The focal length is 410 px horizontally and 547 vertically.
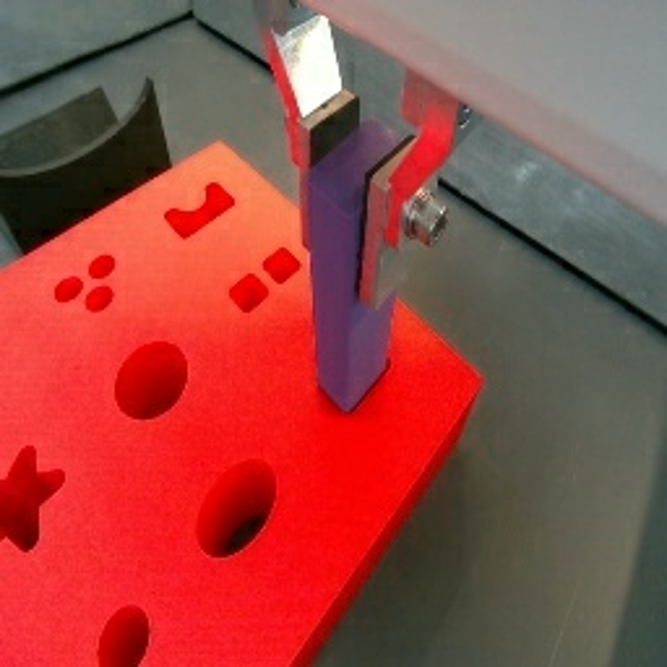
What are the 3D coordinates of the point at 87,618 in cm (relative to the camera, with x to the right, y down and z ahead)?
(-8.7, 7.8, 14.8)

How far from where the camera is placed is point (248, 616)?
0.15 m

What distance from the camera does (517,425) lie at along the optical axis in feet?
0.82

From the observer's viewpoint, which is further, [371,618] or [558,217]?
[558,217]

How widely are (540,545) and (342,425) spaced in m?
0.12

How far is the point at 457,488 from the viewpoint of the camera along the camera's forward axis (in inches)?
9.01

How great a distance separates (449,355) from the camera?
8.40 inches

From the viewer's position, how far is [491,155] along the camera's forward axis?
1.106 ft

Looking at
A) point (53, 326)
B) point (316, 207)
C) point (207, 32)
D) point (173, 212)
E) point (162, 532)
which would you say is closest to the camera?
point (316, 207)

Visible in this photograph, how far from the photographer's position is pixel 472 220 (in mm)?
342

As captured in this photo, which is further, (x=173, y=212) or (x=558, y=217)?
(x=558, y=217)

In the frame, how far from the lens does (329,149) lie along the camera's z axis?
13.3cm

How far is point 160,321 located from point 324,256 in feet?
0.38

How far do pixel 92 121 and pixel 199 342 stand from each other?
9.66 inches

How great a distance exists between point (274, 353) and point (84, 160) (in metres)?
0.18

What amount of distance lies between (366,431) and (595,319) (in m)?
0.21

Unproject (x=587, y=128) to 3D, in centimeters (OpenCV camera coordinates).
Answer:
(4.0, -2.4, 6.2)

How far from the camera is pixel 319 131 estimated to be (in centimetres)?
12.7

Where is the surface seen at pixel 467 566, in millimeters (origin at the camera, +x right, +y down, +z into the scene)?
(73, 89, 209)

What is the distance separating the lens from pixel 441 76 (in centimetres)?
7.4

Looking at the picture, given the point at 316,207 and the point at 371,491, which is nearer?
the point at 316,207

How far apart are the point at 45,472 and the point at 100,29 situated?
0.46 meters

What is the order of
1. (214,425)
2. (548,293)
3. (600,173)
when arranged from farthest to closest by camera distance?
(548,293) > (214,425) > (600,173)
